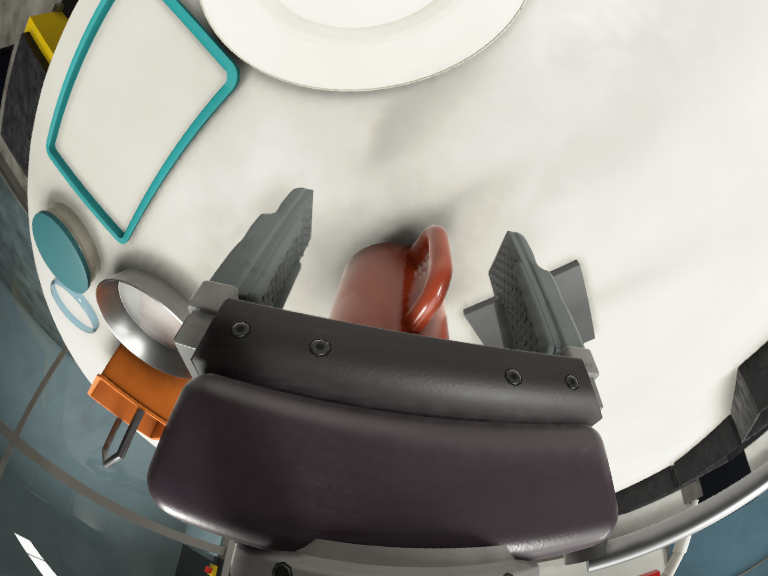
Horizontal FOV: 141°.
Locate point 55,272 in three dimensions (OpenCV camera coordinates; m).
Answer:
(-0.403, -0.019, 0.229)

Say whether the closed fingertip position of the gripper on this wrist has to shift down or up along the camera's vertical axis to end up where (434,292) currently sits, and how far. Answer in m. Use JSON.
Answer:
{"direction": "down", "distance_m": 0.029}

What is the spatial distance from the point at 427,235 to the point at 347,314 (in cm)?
6.1

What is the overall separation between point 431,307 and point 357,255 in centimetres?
9.0

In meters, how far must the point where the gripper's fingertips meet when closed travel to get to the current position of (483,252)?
0.083

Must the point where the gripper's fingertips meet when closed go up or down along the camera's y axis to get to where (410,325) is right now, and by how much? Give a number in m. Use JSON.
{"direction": "down", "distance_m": 0.046}

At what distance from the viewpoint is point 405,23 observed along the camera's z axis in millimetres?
118

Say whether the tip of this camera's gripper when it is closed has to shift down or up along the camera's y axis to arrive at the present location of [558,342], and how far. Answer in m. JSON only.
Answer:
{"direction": "down", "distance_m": 0.045}

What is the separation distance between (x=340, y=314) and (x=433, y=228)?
69 millimetres

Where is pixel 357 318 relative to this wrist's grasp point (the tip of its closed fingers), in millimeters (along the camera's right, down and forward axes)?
(-25, 43, 8)

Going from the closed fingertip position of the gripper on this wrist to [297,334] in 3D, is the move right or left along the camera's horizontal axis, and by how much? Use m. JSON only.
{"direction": "left", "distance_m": 0.030}

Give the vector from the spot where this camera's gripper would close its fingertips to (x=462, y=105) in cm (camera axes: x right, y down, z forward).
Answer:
(3.2, -7.4, -0.2)

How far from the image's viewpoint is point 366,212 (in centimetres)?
19.9

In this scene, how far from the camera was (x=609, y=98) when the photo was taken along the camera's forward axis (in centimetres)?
12.8

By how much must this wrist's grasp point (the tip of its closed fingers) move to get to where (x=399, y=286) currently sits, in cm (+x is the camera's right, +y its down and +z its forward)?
(-0.3, 2.6, 2.5)

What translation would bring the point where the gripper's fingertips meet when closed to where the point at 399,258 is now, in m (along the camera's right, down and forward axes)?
(-0.002, 0.009, 0.046)

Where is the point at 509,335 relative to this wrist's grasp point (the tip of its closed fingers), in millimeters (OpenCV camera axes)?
(40, 47, -29)

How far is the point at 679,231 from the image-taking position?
6.79 inches

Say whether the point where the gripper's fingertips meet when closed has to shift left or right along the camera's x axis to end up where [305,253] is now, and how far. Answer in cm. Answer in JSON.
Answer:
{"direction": "left", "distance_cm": 6.9}

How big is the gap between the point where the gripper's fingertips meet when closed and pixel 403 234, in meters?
0.057
